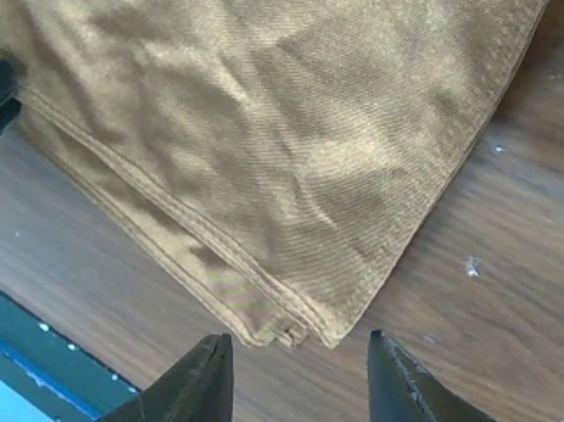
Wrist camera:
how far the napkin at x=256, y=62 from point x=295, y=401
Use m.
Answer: 0.161 m
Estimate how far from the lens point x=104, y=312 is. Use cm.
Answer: 36.6 cm
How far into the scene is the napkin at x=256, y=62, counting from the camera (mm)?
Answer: 212 mm
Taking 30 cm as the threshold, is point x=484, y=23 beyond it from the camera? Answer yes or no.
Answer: no
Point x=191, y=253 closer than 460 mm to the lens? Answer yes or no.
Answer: yes
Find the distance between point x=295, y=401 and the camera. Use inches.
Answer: 12.0 in
